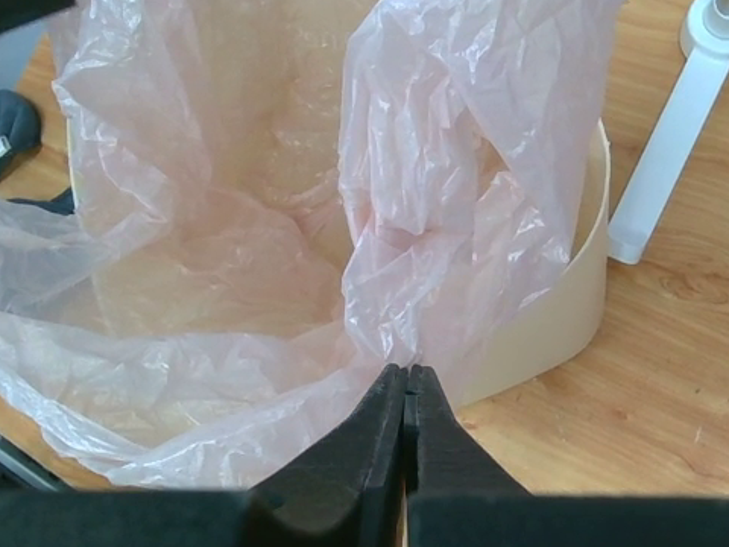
(1) Find the depth of pixel x=138, y=66. Roughly is fine.
Solution: approximately 26 cm
(2) Could you estimate how far pixel x=164, y=382 is from the camera? Roughly is fine.
Solution: approximately 21 cm
(3) How much distance separates the camera from pixel x=190, y=534? Roughly is fine.
Solution: approximately 3 cm
